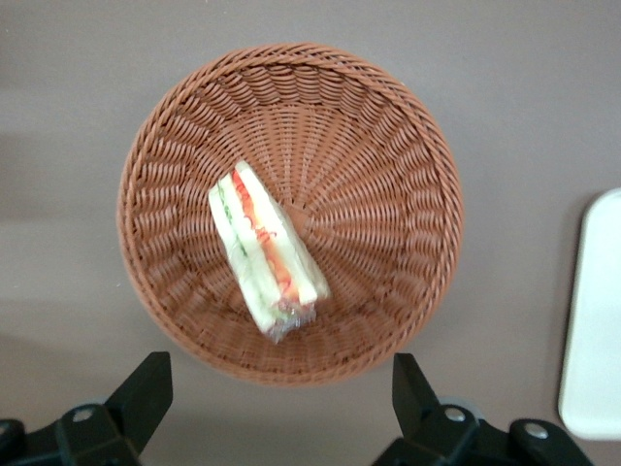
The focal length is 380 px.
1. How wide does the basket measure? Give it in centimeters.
29.0 cm
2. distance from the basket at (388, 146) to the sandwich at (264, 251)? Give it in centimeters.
15.6 cm
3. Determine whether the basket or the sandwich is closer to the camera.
The sandwich
